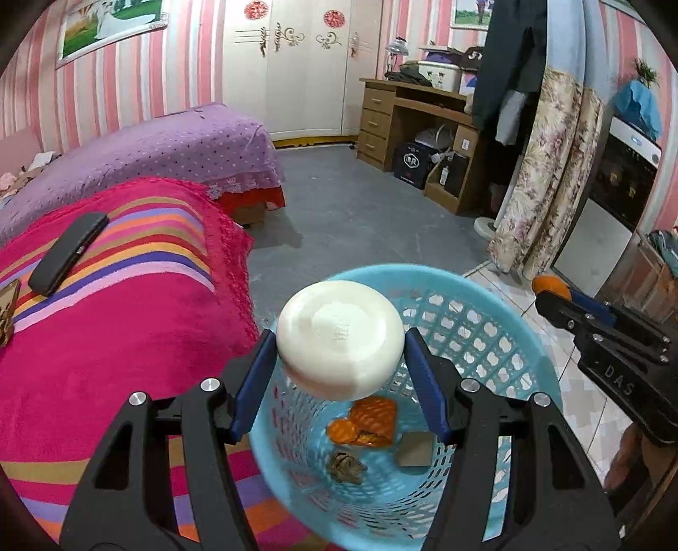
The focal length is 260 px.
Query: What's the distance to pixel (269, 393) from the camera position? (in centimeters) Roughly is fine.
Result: 16 cm
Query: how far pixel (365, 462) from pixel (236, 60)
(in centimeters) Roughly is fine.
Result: 252 cm
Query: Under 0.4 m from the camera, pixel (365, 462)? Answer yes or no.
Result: Yes
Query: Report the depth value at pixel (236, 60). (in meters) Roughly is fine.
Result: 1.53 m
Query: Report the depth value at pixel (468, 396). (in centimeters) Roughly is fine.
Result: 7 cm
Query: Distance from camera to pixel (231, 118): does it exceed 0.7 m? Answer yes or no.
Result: Yes
